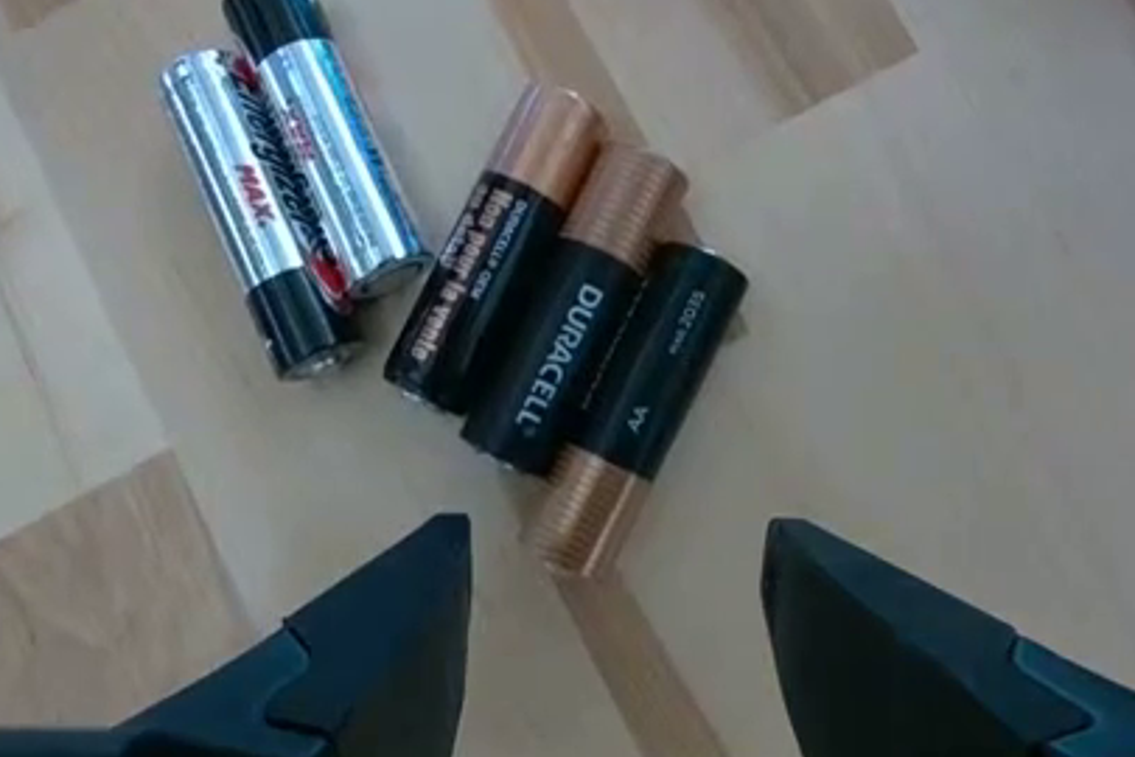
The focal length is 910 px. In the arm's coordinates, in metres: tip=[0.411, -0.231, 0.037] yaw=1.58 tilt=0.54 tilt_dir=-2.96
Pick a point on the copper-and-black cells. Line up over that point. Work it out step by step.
Copper-and-black cells: at (578, 354)
Where the gripper would land: (630, 565)
Offset right in the image ≈ -0.007 m
Offset up in the image ≈ 0.028 m
Image right, in the arm's axes = (cos(yaw), sin(yaw)) = (cos(1.58), sin(1.58)) = (-0.009, 1.000)
Image up, in the arm's axes = (-sin(yaw), cos(yaw)) = (-1.000, -0.009)
Move = offset right * image right + offset up * image up = -0.007 * (-0.009, 1.000) + 0.028 * (-1.000, -0.009) = (-0.028, -0.007) m
Goal = tip + move = (0.411, -0.231) + (-0.028, -0.007) = (0.383, -0.238) m
Length of the move = sqrt((-0.028)^2 + (-0.007)^2) = 0.029 m
Lined up before the move (within 0.02 m)? 0.029 >= 0.02, so no
